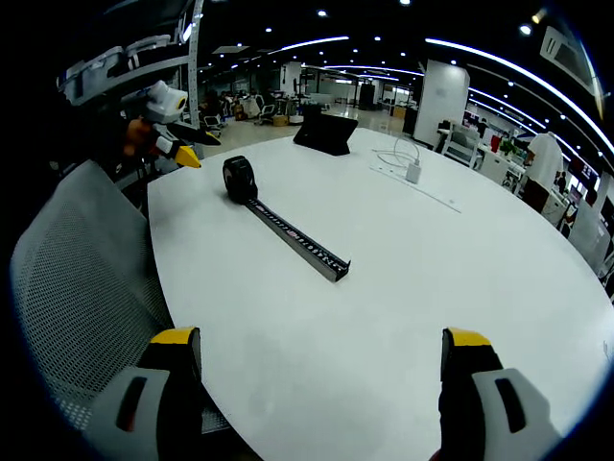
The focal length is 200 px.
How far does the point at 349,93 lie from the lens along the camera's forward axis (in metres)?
5.064

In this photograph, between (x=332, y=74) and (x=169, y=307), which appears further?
(x=332, y=74)

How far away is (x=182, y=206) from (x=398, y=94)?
6710mm

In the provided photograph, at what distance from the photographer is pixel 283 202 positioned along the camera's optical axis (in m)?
0.397

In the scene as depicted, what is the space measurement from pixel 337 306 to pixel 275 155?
0.544m

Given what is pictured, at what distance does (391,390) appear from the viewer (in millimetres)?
150

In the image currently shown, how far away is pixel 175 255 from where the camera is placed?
0.890 ft

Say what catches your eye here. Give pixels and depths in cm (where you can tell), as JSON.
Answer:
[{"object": "mesh chair", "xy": [77, 289]}, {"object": "tape measure", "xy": [237, 177], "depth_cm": 35.4}]

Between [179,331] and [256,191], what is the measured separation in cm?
33.5

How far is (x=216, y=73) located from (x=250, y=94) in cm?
148.4

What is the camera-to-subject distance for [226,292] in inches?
9.18

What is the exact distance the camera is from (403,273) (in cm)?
27.1

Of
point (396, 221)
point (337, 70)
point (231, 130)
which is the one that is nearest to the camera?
point (396, 221)

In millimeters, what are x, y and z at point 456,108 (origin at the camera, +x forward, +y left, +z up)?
(3552, -3665, 3312)

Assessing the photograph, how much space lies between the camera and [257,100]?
4.457m

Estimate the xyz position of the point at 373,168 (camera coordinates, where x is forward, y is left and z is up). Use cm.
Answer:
(56.5, -17.4, 19.9)

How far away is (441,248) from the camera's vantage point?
1.033 feet

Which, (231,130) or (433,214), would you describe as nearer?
(433,214)
